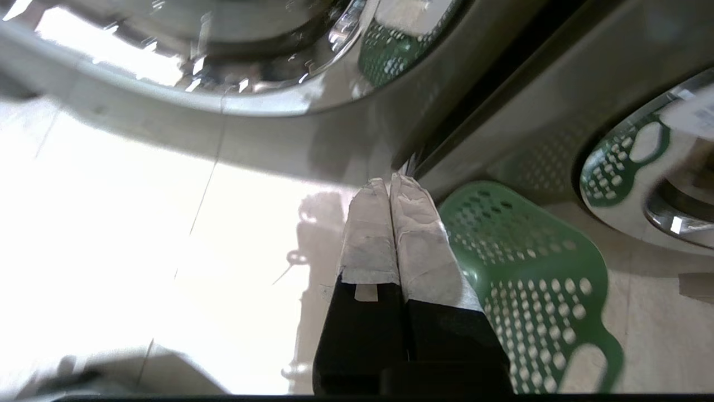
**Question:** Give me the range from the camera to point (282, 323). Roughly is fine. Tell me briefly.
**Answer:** 726 millimetres from the camera.

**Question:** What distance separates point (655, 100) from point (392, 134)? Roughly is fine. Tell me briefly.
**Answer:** That's roughly 300 millimetres.

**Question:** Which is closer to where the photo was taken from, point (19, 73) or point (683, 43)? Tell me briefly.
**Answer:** Looks like point (683, 43).

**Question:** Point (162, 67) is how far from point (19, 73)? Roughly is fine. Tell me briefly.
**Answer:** ~312 millimetres

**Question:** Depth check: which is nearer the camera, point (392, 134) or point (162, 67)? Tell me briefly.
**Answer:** Point (162, 67) is in front.

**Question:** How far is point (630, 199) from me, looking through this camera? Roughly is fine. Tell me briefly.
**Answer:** The camera is 445 millimetres from point (630, 199).

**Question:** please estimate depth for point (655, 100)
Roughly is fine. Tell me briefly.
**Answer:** About 297 millimetres from the camera.

